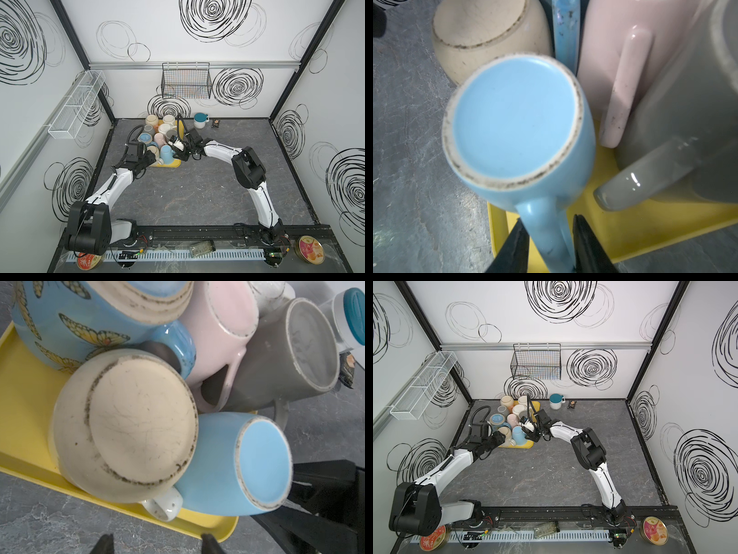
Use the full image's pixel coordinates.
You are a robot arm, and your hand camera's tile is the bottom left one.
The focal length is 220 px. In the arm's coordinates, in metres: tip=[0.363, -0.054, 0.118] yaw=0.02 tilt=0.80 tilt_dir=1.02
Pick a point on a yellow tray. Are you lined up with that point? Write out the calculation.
Yellow tray: pixel (4, 407)
Spot straight below the gripper: (96, 505)
Offset right in the image ≈ -0.070 m
Offset up in the image ≈ 0.071 m
Image right, in the arm's axes = (cos(yaw), sin(yaw)) = (cos(0.02), sin(0.02)) = (1.000, 0.020)
Image up, in the arm's axes = (-sin(yaw), cos(yaw)) = (-0.020, 1.000)
Move = offset right · image right + offset up · image up = -0.070 · (1.000, 0.020) + 0.071 · (-0.020, 1.000) = (-0.071, 0.070) m
Goal = tip + move = (0.363, -0.054) + (-0.071, 0.070) = (0.292, 0.016) m
Distance to move = √((-0.071)² + 0.070²) = 0.100 m
Lined up (within 0.02 m)? 0.100 ≥ 0.02, so no
